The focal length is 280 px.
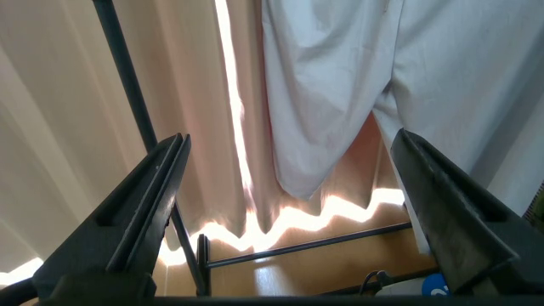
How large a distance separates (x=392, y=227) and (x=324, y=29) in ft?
2.29

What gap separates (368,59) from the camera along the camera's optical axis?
1.475ft

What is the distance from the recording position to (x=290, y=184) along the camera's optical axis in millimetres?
727

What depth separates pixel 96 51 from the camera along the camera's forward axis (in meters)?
0.55

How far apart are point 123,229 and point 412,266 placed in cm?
90.1

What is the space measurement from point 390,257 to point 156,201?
0.88 metres

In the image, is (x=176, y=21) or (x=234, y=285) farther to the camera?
(x=234, y=285)

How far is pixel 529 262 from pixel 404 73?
1.321ft

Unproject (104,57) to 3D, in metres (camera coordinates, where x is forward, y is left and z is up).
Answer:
(0.540, 0.320, 0.184)

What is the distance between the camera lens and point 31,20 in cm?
48.6

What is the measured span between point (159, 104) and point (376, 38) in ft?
1.54

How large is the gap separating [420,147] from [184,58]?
0.56 metres

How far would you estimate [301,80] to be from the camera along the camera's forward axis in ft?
1.72

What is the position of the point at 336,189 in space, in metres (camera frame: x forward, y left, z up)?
(0.928, -0.226, -0.126)

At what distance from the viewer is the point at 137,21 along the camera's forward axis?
1.727ft

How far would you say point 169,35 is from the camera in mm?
572

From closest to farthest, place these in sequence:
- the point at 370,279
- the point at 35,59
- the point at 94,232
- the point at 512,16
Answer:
the point at 94,232, the point at 512,16, the point at 35,59, the point at 370,279

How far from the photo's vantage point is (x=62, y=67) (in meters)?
0.55

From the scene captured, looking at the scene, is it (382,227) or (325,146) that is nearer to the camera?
(325,146)

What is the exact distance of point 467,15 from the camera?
0.35m

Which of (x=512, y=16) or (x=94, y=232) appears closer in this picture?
(x=94, y=232)

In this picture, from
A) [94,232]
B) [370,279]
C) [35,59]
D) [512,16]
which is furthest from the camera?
[370,279]

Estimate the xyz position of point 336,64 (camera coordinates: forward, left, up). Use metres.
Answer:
(0.486, -0.118, 0.153)
